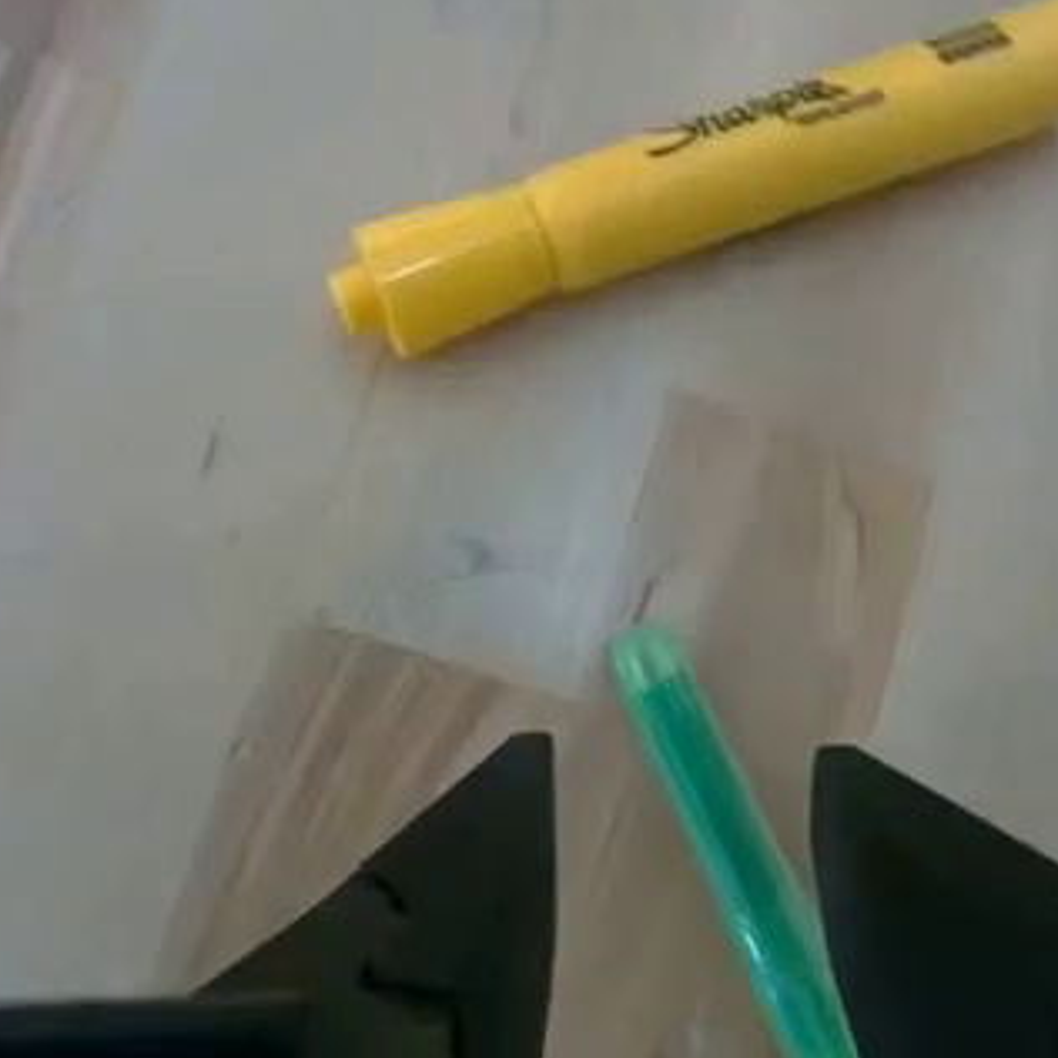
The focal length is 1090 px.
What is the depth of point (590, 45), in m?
0.155
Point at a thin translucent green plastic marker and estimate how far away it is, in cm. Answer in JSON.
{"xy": [741, 892], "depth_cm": 14.3}
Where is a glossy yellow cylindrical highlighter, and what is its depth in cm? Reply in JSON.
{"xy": [731, 162], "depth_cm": 14.1}
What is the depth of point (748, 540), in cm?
15.2
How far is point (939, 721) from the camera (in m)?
0.154
